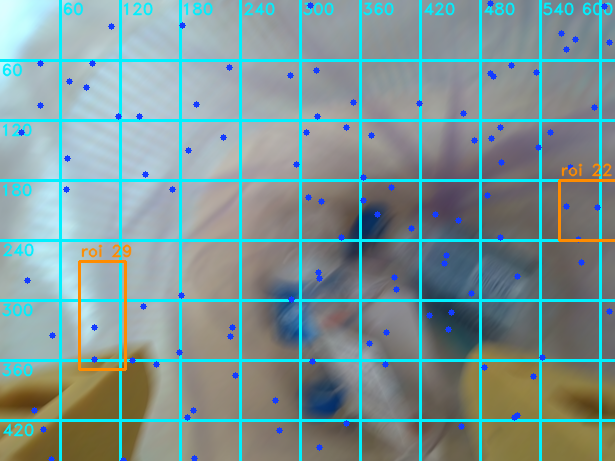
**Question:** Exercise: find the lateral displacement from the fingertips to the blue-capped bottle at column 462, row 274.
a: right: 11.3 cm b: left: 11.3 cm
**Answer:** a

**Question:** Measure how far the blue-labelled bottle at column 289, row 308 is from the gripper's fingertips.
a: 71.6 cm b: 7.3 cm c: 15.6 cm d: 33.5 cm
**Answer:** c

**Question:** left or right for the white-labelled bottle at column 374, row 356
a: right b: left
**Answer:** a

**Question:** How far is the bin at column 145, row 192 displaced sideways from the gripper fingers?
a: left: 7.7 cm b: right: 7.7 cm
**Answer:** a

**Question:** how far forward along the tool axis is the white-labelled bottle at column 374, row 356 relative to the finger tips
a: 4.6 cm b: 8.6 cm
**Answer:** b

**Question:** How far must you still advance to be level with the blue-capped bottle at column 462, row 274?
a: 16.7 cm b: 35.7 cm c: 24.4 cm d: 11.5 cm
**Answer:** a

